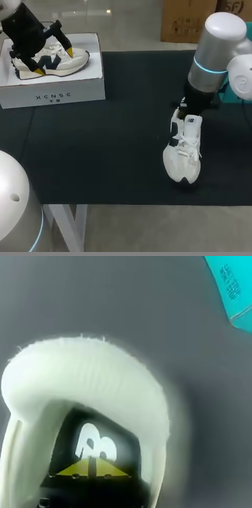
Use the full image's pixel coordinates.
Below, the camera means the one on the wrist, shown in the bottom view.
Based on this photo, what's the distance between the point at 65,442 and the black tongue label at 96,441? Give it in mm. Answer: I get 17 millimeters.
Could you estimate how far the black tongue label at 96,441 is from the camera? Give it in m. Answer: 0.084 meters or so.
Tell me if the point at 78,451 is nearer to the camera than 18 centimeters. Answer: yep
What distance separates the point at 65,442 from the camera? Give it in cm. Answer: Depth: 8.1 centimeters.
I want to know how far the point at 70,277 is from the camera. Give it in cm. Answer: About 15.5 centimeters from the camera.
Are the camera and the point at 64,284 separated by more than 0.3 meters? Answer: nope
